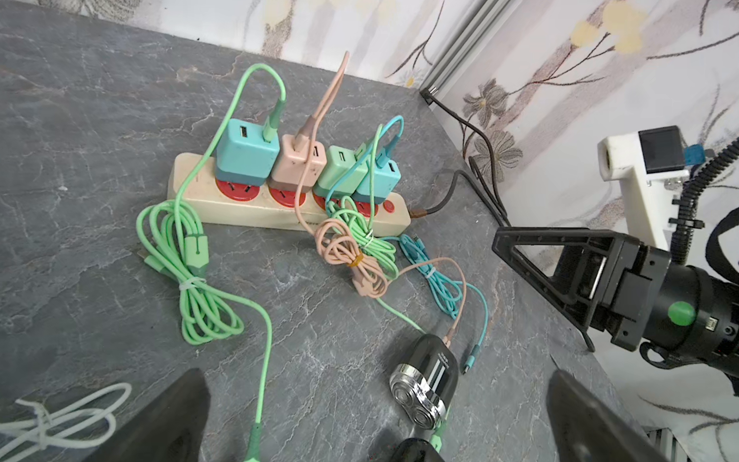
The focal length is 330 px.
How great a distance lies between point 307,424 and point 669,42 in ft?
2.17

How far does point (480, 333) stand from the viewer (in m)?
0.42

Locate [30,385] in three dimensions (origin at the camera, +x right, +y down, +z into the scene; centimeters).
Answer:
(-17.9, 7.5, 18.8)

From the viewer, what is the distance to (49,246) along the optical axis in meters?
0.22

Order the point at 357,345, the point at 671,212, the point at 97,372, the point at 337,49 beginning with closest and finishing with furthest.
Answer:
1. the point at 97,372
2. the point at 671,212
3. the point at 357,345
4. the point at 337,49

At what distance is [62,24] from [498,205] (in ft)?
2.06

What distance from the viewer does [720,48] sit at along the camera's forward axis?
422 mm

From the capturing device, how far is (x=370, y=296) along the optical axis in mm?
336

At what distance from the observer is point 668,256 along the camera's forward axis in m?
0.21

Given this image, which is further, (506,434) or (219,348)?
(506,434)

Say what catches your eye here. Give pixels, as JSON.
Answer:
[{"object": "green cable", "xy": [265, 360]}]

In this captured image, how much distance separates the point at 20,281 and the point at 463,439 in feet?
1.17

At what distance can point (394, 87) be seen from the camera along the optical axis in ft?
2.11

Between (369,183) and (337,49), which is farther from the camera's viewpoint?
(337,49)

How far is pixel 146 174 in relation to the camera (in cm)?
27.9

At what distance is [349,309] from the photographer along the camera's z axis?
32.7cm

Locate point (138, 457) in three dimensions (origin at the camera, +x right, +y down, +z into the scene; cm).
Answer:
(-4.8, 4.4, 7.5)

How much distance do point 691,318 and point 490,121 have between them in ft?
1.69
